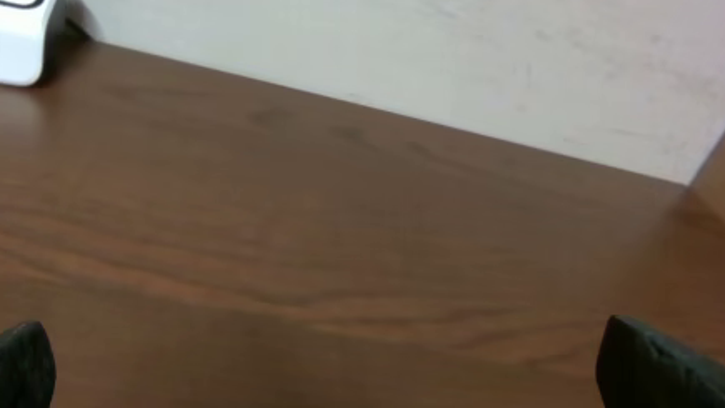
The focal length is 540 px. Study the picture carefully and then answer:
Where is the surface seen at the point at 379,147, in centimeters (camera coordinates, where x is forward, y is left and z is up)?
(54.6, -1.6, 5.7)

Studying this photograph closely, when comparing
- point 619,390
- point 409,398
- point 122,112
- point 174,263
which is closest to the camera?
point 619,390

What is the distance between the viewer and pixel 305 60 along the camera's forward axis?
0.58m

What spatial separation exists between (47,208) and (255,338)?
0.533 feet

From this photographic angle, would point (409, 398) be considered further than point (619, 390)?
Yes

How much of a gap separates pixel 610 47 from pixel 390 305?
419 mm

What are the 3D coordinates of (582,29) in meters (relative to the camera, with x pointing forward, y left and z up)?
(0.587, -0.234, 0.188)

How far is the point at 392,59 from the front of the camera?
58.7cm

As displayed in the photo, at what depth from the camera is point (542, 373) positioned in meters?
0.36

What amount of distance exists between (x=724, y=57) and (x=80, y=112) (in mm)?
668

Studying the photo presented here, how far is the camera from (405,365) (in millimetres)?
327

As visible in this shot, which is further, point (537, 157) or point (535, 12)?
point (537, 157)

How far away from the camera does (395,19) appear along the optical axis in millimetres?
562

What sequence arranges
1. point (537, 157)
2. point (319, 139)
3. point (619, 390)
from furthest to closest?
1. point (537, 157)
2. point (319, 139)
3. point (619, 390)

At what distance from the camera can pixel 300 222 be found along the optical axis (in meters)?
0.41

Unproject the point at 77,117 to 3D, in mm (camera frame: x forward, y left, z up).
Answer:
(425, 236, 71)

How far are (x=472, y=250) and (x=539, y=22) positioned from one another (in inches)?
11.17

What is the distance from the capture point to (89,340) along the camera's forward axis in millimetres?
269

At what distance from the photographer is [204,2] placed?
535mm

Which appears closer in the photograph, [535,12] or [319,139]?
[319,139]

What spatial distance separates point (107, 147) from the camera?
40.6cm

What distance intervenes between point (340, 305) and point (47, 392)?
264 mm

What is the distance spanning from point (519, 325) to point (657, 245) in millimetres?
246
